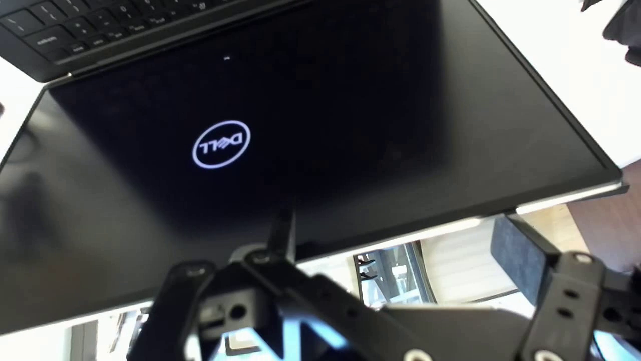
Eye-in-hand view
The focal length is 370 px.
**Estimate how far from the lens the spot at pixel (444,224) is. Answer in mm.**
163 mm, roughly.

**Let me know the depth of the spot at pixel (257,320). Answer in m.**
0.116 m, roughly.

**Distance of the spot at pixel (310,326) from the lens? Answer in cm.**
About 8.8 cm from the camera.

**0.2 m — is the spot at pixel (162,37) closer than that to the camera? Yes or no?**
No

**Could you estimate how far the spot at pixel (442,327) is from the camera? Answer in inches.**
The spot at pixel (442,327) sits about 3.5 in away.

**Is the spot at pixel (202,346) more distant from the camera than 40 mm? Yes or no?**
Yes

